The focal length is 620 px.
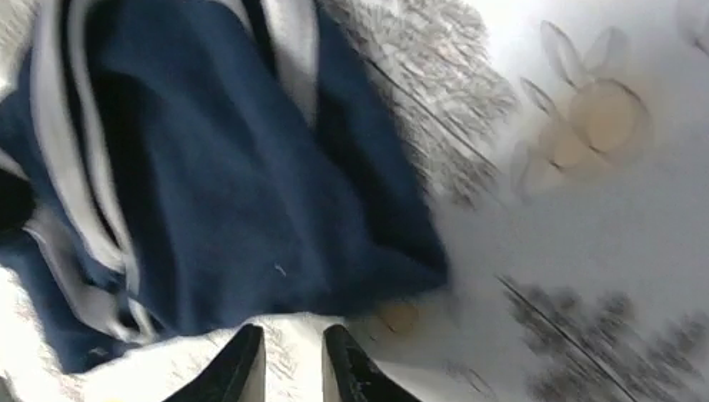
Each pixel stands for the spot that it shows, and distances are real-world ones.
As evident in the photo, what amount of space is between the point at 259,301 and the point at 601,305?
0.245 feet

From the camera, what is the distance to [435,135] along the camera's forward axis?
117 mm

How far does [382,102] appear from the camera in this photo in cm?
12.1

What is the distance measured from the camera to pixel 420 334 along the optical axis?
0.445ft

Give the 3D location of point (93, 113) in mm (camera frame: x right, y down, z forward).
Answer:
(-63, -21, 145)

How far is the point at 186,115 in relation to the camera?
136 mm

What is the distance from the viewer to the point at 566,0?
9.8cm

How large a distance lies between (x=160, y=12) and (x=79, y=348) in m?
0.113

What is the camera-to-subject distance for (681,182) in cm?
9.7

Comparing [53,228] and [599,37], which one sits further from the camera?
[53,228]

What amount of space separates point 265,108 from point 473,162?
0.041 m

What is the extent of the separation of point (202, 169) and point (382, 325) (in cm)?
5.5

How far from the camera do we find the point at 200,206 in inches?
5.70

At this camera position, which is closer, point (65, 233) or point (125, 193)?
point (125, 193)

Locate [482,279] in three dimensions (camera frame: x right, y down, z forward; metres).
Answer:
(0.025, 0.016, 0.122)

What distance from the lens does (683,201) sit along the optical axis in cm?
9.8

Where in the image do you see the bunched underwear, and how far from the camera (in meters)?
[229, 198], 0.140 meters

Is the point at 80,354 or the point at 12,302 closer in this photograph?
the point at 80,354
